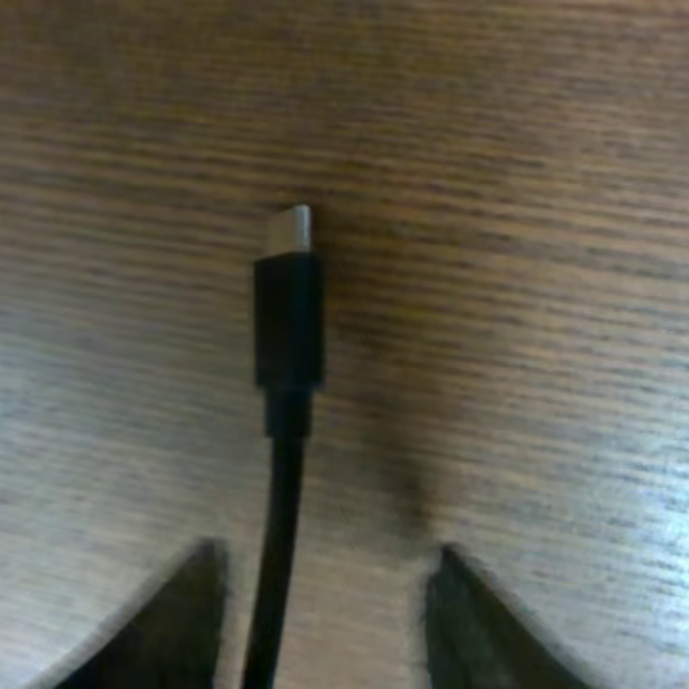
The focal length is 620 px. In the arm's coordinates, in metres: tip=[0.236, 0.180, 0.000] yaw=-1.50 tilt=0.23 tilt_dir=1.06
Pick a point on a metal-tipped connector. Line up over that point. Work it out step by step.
Metal-tipped connector: at (288, 238)
Spot straight below the gripper: (344, 527)
Error right in the picture ≈ -0.009 m
Error up in the picture ≈ 0.050 m
Picture right, in the arm's axes = (cos(yaw), sin(yaw)) = (cos(-1.50), sin(-1.50)) = (0.071, -0.997)
Picture up, in the arm's axes = (-sin(yaw), cos(yaw)) = (0.997, 0.071)
Move = error right × picture right + error up × picture up = -0.009 × (0.071, -0.997) + 0.050 × (0.997, 0.071) = (0.049, 0.013) m
Target = tip + move = (0.236, 0.180) + (0.049, 0.013) = (0.285, 0.193) m
Distance to move = √(0.049² + 0.013²) = 0.051 m
Lined up already (within 0.02 m)? 0.051 ≥ 0.02, so no
